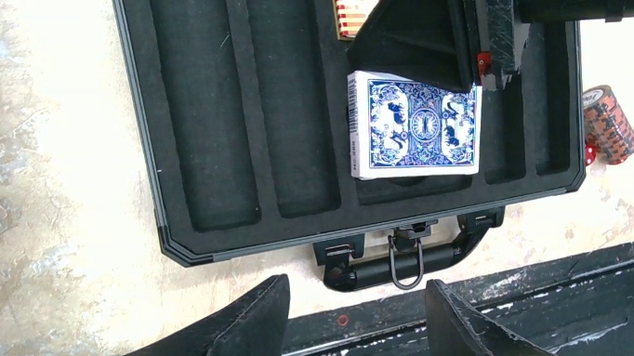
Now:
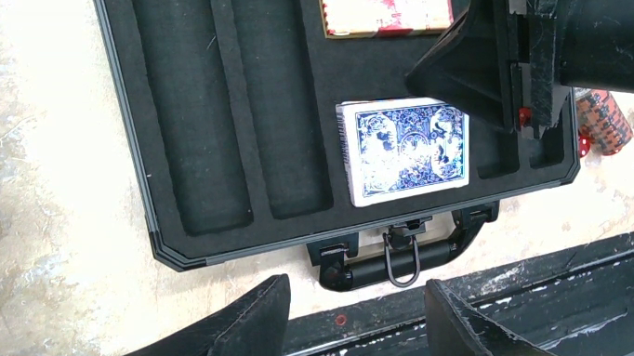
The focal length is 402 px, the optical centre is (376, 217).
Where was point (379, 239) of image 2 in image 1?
[384, 241]
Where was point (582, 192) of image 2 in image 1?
[586, 201]
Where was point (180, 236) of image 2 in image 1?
[188, 232]
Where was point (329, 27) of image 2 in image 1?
[343, 29]
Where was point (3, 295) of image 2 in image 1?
[10, 284]
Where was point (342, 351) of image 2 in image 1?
[343, 351]
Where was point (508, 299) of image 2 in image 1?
[510, 305]
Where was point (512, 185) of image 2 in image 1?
[518, 191]
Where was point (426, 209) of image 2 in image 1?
[432, 212]
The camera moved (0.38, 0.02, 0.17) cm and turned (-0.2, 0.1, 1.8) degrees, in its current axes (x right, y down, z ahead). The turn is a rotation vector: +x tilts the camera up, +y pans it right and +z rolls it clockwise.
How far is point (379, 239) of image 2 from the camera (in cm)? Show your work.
Match in image 1: (384, 241)
Lens distortion: small
Corrected for the turn = (384, 241) rotated by (0.2, -0.1, -1.8) degrees = (384, 239)
Parallax in x = 384 − 379 = 5 px, too small to triangulate
Depth ≈ 31.6 cm
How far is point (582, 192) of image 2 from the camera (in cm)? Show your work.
Match in image 1: (586, 201)
Lens distortion: small
Corrected for the turn = (586, 201) rotated by (0.2, -0.1, -1.8) degrees = (585, 193)
Parallax in x = 585 − 582 = 3 px, too small to triangulate
Depth ≈ 42.3 cm
